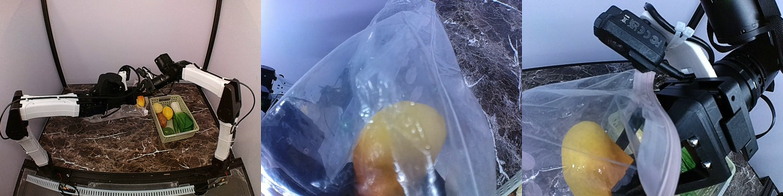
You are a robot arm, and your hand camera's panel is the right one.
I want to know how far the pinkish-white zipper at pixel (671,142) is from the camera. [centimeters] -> 8.0
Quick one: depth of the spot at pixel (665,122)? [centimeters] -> 8.6
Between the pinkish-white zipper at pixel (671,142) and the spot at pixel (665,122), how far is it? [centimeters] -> 1.1
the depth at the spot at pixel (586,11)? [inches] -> 16.4
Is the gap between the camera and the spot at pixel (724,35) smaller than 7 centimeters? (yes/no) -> no
